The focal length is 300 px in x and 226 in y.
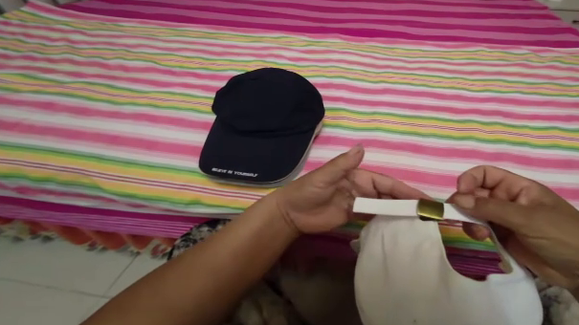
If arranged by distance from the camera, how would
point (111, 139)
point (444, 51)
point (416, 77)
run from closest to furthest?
point (111, 139), point (416, 77), point (444, 51)

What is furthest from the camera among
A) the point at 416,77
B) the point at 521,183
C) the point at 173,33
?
the point at 173,33

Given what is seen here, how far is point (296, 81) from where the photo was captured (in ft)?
1.492

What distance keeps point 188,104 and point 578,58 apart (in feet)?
3.430

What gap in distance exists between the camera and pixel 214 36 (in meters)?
0.902

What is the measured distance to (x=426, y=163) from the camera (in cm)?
47.0

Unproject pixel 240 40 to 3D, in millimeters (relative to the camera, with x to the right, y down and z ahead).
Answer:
(-152, -486, 874)

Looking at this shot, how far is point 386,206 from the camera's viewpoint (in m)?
0.250

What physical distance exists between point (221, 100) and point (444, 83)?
1.626 feet

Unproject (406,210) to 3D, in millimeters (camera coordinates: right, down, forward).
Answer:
(93, 51, 241)

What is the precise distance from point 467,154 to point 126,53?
89.8 cm

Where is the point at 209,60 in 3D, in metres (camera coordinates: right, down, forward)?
(-0.205, -0.347, 0.769)

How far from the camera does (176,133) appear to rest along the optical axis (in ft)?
1.882

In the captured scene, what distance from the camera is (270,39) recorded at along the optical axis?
87.7 cm

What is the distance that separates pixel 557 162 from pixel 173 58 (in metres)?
0.893

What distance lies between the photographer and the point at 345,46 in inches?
31.76

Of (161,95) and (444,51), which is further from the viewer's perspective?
(444,51)

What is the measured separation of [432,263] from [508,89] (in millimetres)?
619

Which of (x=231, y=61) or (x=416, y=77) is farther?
(x=231, y=61)

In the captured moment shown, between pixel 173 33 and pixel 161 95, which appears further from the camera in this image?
pixel 173 33

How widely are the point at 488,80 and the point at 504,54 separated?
22.4 centimetres

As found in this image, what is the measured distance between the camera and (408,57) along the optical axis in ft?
2.388

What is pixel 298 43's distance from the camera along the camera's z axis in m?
0.843
